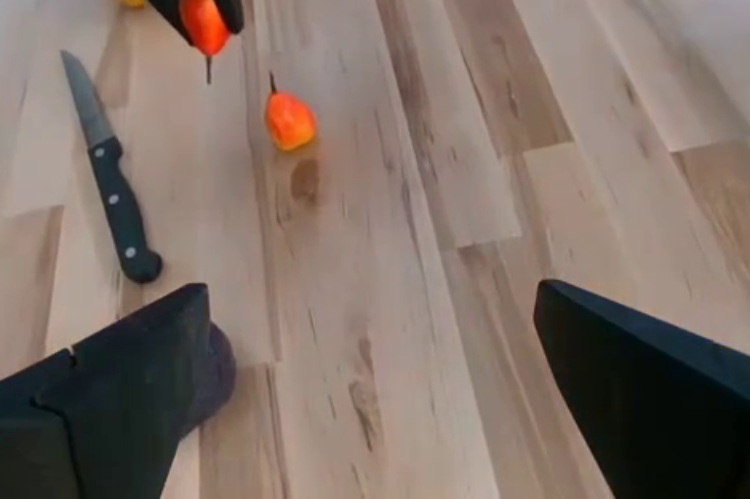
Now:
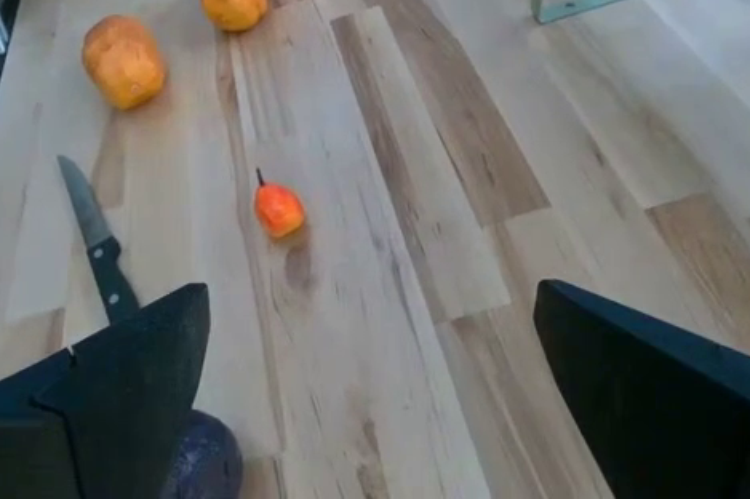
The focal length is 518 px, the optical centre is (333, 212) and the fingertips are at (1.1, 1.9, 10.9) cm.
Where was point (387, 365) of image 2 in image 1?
[389, 287]
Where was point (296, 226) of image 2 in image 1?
[306, 140]
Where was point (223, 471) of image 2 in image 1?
[216, 372]
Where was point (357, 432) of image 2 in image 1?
[352, 349]
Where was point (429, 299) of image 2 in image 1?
[437, 226]
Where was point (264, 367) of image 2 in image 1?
[264, 279]
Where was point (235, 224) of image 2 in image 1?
[243, 133]
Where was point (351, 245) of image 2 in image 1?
[361, 164]
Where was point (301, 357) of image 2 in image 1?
[301, 272]
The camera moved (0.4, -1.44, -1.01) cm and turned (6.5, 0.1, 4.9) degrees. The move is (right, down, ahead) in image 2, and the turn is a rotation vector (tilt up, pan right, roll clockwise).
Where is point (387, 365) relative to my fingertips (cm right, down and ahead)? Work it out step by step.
In image 1: (389, 287)
Lens distortion: small
Without the rotation = (389, 287) rotated by (-6.5, -0.1, -4.9) degrees = (398, 343)
Disparity in y = 343 − 365 = -22 px
Pixels from centre = 343 − 212 = 131 px
Depth = (focal length × move down − pixels from centre × move ahead) / disparity = (518 × (-1.44) − 131 × (-1.01)) / (-22) = (-745.92 − (-132.31)) / (-22) = -613.61 / (-22) = 27.9 cm
Right of the camera = (x − centre x) × depth / focal length = (387 − 333) × 27.9 / 518 = 2.9 cm
Down from the camera = (y − centre y) × depth / focal length = (365 − 212) × 27.9 / 518 = 8.2 cm
Offset = (right, down, depth) − fingertips = (2.9, 8.2, 27.9) − (1.1, 1.9, 10.9) = (1.8, 6.3, 17.0) cm
Would the fingertips close on that exact spot? no
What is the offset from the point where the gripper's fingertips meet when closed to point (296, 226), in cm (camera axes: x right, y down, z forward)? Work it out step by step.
In image 1: (306, 140)
Lens distortion: small
Without the rotation = (306, 140) rotated by (-6.5, -0.1, -4.9) degrees = (302, 202)
Disparity in y = 202 − 226 = -24 px
Pixels from centre = 202 − 212 = -10 px
Depth = (focal length × move down − pixels from centre × move ahead) / disparity = (518 × (-1.44) − (-10) × (-1.01)) / (-24) = (-745.92 − 10.1) / (-24) = -756.02 / (-24) = 31.5 cm
Right of the camera = (x − centre x) × depth / focal length = (296 − 333) × 31.5 / 518 = -2.2 cm
Down from the camera = (y − centre y) × depth / focal length = (226 − 212) × 31.5 / 518 = 0.9 cm
Offset = (right, down, depth) − fingertips = (-2.2, 0.9, 31.5) − (1.1, 1.9, 10.9) = (-3.3, -1.0, 20.6) cm
Would the fingertips close on that exact spot? no
